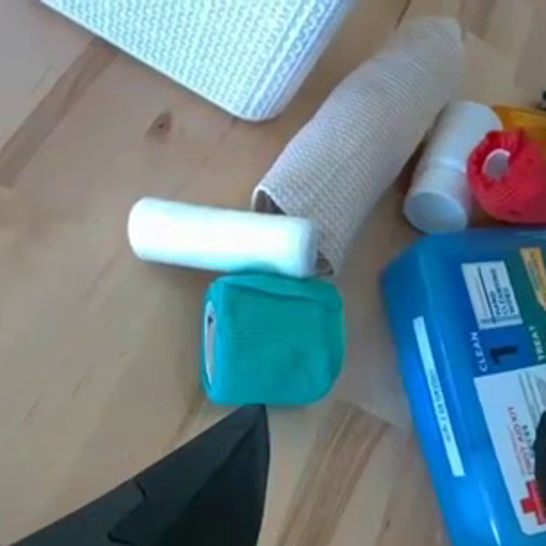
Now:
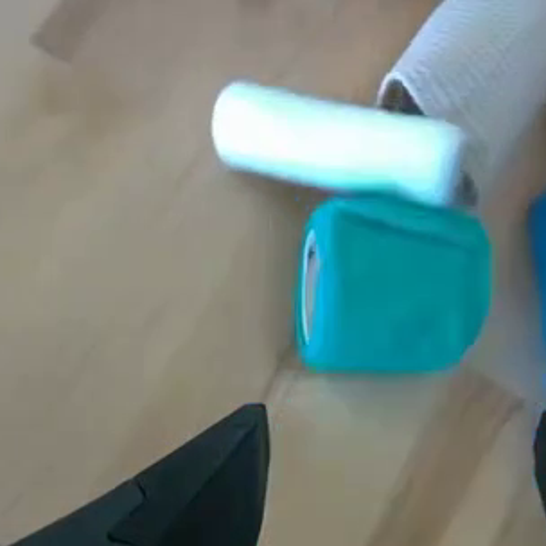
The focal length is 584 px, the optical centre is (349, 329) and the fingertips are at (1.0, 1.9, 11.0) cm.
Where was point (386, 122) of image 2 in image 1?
[257, 220]
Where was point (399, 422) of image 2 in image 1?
[291, 446]
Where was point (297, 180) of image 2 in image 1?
[194, 265]
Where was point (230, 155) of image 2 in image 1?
[143, 250]
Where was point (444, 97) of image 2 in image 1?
[298, 200]
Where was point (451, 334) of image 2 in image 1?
[319, 372]
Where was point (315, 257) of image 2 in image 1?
[212, 322]
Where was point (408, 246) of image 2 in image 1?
[280, 306]
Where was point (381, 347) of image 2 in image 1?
[266, 385]
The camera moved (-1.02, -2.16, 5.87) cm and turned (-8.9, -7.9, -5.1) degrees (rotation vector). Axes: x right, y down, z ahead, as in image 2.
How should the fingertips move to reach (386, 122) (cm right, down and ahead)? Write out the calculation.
Match in image 1: (257, 220)
Lens distortion: small
Corrected for the turn = (257, 220) rotated by (8.9, 7.9, 5.1) degrees = (351, 120)
Shift in x = 351 - 386 = -35 px
Pixels from centre = 351 - 349 = 2 px
Depth = (focal length · move right - pixels from centre · move ahead) / shift = (584 · (-1.02) - 2 · 5.87) / (-35) = (-595.68 - 11.74) / (-35) = -607.42 / (-35) = 17.4 cm
Right of the camera = (x - centre x) · depth / focal length = (386 - 349) · 17.4 / 584 = 1.1 cm
Down from the camera = (y - centre y) · depth / focal length = (122 - 329) · 17.4 / 584 = -6.2 cm
Offset = (right, down, depth) - fingertips = (1.1, -6.2, 17.4) - (1.0, 1.9, 11.0) = (0.1, -8.1, 6.4) cm
Between the fingers? no
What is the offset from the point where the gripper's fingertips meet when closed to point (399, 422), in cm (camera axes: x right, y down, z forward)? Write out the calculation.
Match in image 1: (291, 446)
Lens distortion: small
Corrected for the turn = (291, 446) rotated by (8.9, 7.9, 5.1) degrees = (366, 351)
Shift in y = 351 - 422 = -71 px
Pixels from centre = 351 - 329 = 22 px
Depth = (focal length · move down - pixels from centre · move ahead) / shift = (584 · (-2.16) - 22 · 5.87) / (-71) = (-1261.44 - 129.14) / (-71) = -1390.58 / (-71) = 19.6 cm
Right of the camera = (x - centre x) · depth / focal length = (399 - 349) · 19.6 / 584 = 1.7 cm
Down from the camera = (y - centre y) · depth / focal length = (422 - 329) · 19.6 / 584 = 3.1 cm
Offset = (right, down, depth) - fingertips = (1.7, 3.1, 19.6) - (1.0, 1.9, 11.0) = (0.7, 1.2, 8.6) cm
Between the fingers? no
